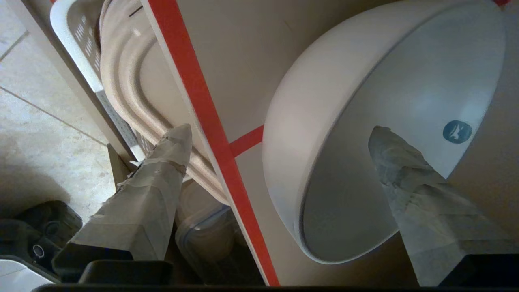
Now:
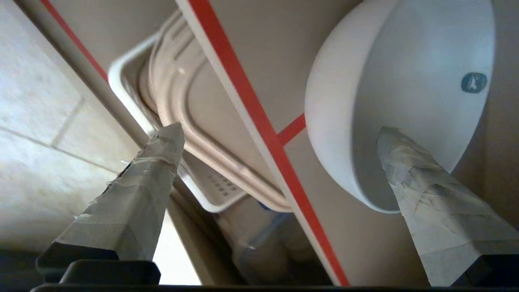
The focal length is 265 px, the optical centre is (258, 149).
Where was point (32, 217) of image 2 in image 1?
out of view
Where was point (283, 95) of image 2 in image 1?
[244, 99]
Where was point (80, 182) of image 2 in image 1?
[15, 124]
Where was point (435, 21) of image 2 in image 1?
[437, 54]
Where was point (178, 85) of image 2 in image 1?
[130, 50]
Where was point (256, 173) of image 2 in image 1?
[209, 164]
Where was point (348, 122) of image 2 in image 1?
[304, 175]
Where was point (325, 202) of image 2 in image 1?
[272, 218]
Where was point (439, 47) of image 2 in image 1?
[432, 83]
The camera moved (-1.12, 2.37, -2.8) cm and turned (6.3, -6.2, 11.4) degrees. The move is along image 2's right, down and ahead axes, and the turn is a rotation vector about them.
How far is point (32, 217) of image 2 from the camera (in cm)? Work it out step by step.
Match in image 1: out of view, so can't triangulate
Depth ≈ 54.0 cm
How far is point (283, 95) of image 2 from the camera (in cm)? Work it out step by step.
Match in image 1: (244, 99)
Lens distortion: small
Corrected for the turn = (244, 99) rotated by (-6.3, 6.2, -11.4) degrees = (266, 129)
Shift in y = 129 - 95 = 34 px
Pixels from centre = 129 - 149 = -20 px
Depth = (focal length * move down - pixels from centre * move ahead) / shift = (265 * 2.37 - (-20) * (-2.8)) / 34 = (628.05 - 56) / 34 = 572.05 / 34 = 16.8 cm
